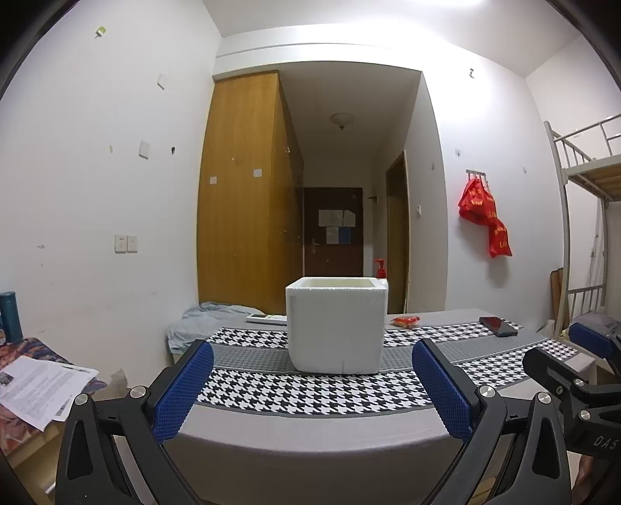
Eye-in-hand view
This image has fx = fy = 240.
1. Depth from the camera, the small red packet as reference: is the white foam box at 336,324 closer or farther?
closer
2. If the robot picked up the small red packet, would it need to carry it left or right to reach the remote?
left
3. Looking at the remote, would the white foam box at 336,324 have to come closer to the camera or go farther from it to end up there?
farther
4. Do you think the white foam box at 336,324 is too wide for the gripper fingers if they open to 0.08 metres? (yes/no)
Yes.
